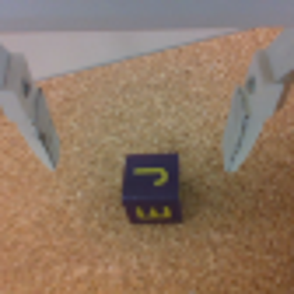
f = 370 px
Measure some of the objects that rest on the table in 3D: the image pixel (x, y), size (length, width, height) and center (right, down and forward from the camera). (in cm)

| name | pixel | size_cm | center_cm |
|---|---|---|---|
| purple letter cube | [152, 190] | [3.6, 3.5, 3.6] | [0.6, 2.9, 24.5] |

